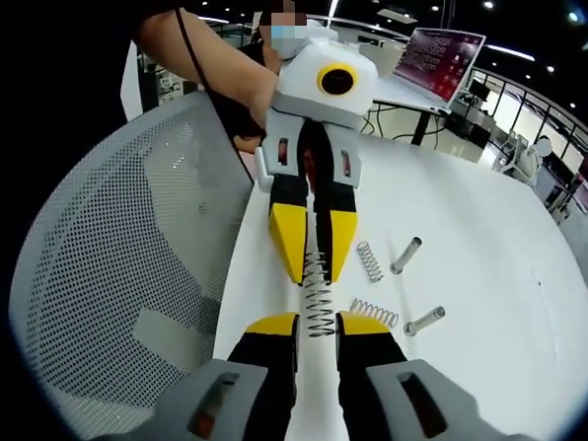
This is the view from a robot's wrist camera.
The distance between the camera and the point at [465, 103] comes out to 294.4 cm.
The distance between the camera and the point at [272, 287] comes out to 21.4 cm.
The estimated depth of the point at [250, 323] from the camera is 18.5 cm.
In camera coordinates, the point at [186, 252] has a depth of 20.7 cm.
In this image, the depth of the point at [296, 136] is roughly 14.8 cm.
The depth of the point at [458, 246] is 25.9 cm.
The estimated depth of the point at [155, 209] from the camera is 17.6 cm.
